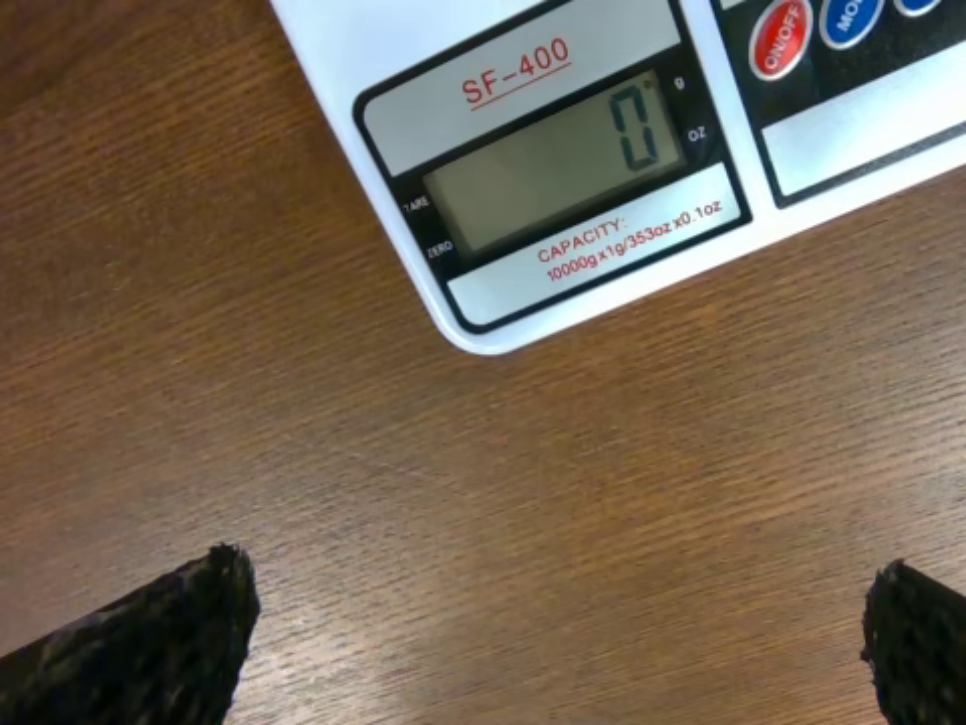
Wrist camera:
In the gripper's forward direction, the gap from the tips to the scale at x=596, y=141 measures 7.0 cm.
